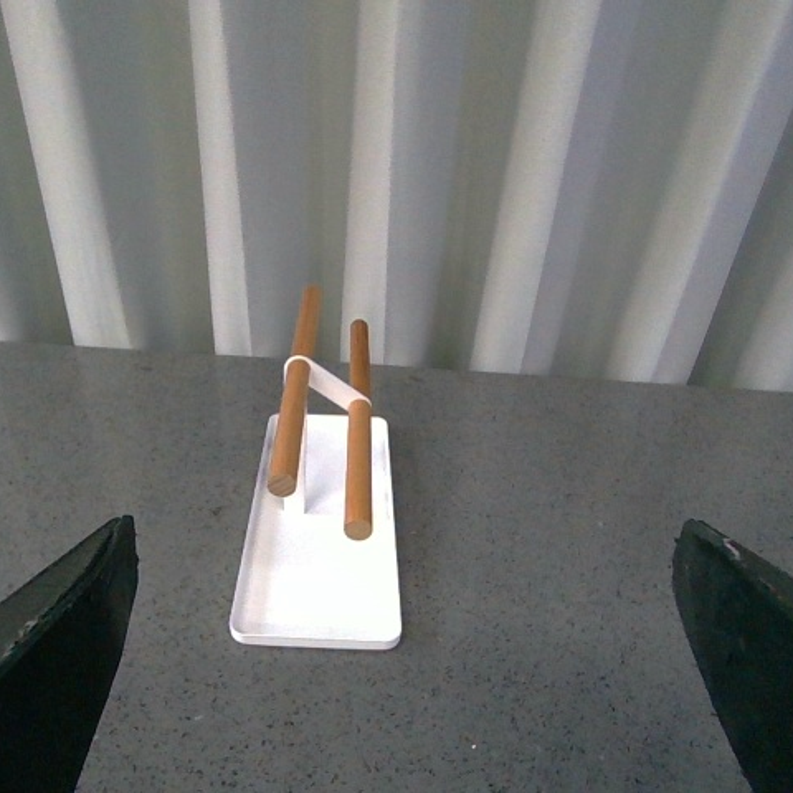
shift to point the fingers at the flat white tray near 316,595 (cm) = left by 2.4 / down by 25.8
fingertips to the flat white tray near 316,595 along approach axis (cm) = 23.8
